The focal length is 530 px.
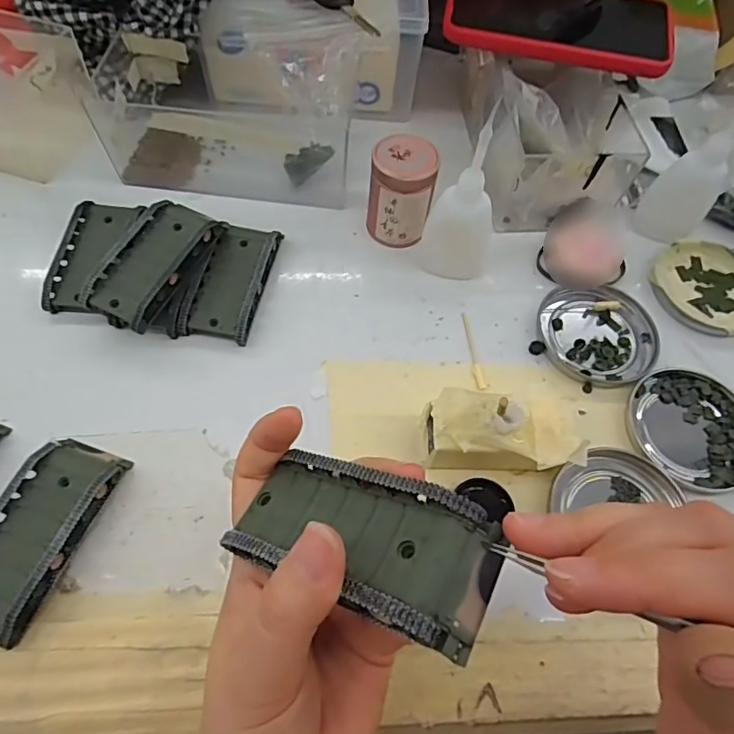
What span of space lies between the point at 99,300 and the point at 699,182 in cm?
40.9

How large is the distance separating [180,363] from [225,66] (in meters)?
0.253

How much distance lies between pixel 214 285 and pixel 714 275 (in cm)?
36.3

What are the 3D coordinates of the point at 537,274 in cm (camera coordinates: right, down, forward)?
(12.4, -6.7, 38.4)

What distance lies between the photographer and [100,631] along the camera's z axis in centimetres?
25.3

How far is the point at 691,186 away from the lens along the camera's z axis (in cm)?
37.5

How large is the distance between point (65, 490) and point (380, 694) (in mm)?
189

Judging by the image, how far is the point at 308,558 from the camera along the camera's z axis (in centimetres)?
15.5

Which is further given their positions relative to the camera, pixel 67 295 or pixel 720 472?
pixel 67 295

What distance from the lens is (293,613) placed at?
0.153 m

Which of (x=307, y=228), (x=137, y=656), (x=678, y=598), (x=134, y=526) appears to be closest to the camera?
(x=678, y=598)

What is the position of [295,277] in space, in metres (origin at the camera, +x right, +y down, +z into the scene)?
(-0.051, -0.063, 0.371)

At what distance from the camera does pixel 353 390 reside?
33.0cm

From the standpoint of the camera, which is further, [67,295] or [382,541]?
[67,295]

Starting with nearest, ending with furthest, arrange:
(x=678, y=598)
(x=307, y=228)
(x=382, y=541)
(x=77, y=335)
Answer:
(x=678, y=598), (x=382, y=541), (x=77, y=335), (x=307, y=228)

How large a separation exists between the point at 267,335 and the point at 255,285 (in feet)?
0.111

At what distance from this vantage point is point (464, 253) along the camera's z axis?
0.353 metres

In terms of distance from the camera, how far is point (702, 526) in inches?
5.62

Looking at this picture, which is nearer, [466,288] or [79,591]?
[79,591]

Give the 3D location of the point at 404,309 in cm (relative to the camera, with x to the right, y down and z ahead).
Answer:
(2.6, -3.9, 36.1)

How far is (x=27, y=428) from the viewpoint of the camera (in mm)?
309

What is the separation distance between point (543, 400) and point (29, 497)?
281 millimetres

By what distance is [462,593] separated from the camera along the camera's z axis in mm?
157
